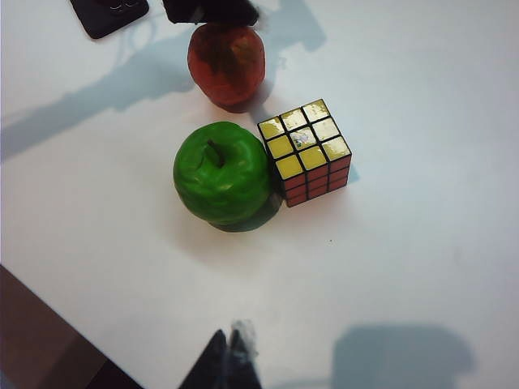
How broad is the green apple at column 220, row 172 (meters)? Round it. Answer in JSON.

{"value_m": 0.07}

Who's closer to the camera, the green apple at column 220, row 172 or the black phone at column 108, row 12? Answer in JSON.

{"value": "green apple"}

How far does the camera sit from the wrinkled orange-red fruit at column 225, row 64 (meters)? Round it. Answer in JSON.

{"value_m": 0.32}

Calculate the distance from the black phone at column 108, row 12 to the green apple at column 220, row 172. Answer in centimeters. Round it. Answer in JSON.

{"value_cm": 30}

